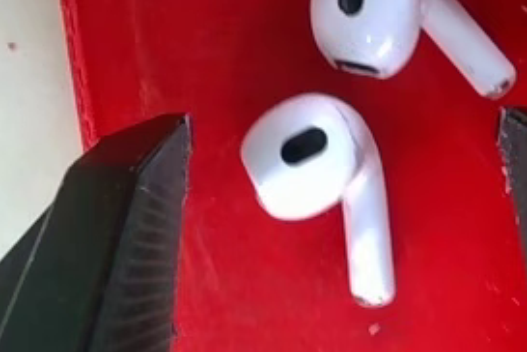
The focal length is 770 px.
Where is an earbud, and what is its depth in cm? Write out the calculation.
Pixel: (309, 151)
Opposite edges: (283, 104), (383, 304)
Size in the image = sqrt((383 - 283)^2 + (304 - 104)^2) = 224 px
Actual size: about 3.4 cm
Distance from the camera = focal length * actual size / size in the image = 770 * 3.4 / 224 = 11.7 cm
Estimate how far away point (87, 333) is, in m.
0.061
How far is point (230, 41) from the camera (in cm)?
11.8
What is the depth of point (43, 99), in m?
0.118
